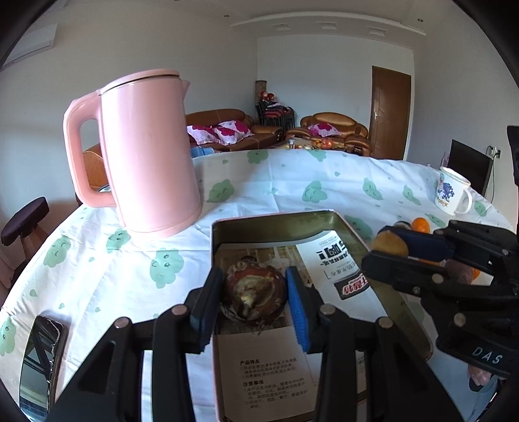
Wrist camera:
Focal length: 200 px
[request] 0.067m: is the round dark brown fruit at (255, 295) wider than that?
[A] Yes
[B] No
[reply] [B] No
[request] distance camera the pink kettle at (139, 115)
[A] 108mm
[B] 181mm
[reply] [B] 181mm
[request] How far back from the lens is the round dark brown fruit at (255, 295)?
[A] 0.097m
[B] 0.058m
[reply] [A] 0.097m
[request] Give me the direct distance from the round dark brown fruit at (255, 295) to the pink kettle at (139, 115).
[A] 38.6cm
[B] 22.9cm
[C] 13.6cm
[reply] [B] 22.9cm
